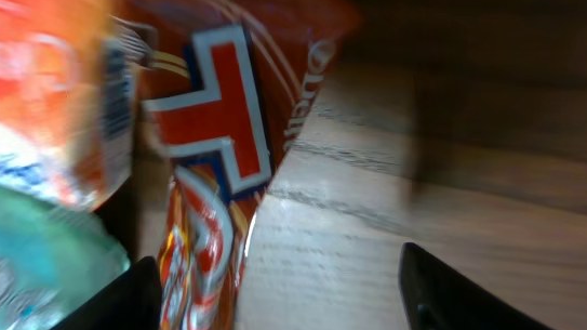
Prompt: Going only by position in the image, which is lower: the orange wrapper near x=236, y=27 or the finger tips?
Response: the finger tips

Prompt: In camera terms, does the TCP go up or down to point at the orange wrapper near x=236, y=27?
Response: up

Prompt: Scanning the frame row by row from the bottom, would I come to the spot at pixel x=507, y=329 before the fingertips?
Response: yes

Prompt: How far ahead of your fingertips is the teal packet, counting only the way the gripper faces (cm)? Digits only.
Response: 0.6

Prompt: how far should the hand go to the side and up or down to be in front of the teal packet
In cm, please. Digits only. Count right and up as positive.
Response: -6.5, 0.2

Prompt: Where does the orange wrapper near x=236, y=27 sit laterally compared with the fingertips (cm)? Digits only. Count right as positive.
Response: -0.6

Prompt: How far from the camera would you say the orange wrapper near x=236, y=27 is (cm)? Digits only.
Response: 6.8

